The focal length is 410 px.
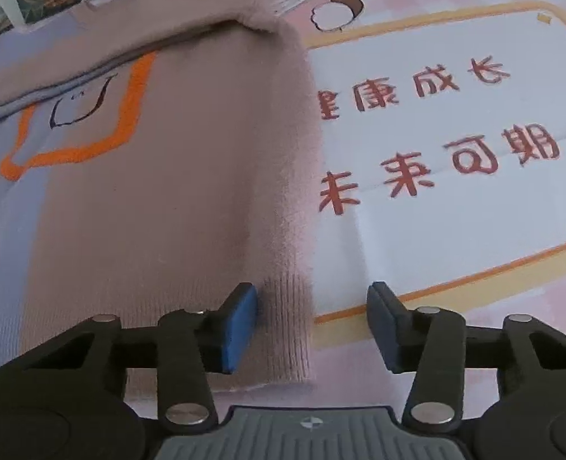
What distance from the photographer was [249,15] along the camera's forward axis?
11.36 inches

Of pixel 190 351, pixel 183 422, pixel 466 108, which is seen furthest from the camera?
pixel 466 108

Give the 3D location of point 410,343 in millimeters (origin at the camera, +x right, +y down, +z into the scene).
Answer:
(29, 27, 92)

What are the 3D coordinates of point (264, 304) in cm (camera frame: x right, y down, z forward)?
(-0.7, 2.9, 16.4)

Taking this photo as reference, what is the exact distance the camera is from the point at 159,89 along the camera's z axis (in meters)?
0.276

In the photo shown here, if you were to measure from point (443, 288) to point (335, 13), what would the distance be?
23.2 centimetres

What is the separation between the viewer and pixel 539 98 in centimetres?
20.1

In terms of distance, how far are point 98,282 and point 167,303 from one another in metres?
0.045

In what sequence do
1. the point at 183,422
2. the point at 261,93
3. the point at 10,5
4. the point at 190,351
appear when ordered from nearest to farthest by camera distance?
the point at 183,422 → the point at 190,351 → the point at 261,93 → the point at 10,5

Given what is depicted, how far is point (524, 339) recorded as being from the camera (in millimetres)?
75

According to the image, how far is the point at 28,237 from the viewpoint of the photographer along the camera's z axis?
226 mm

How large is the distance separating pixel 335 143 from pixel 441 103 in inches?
2.61

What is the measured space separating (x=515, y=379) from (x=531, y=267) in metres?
0.109

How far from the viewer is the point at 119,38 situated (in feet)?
1.039

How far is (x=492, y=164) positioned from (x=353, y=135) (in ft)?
0.249

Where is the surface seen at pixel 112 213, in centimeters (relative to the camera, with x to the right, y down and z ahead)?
(-9.6, -0.8, 22.2)

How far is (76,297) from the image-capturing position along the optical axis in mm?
196

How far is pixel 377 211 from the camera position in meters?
0.191

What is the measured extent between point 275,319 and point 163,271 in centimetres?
6.5

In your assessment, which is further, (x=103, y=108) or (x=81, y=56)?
(x=81, y=56)

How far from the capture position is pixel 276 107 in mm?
228

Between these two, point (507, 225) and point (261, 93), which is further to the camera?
point (261, 93)

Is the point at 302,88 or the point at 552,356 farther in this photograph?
the point at 302,88
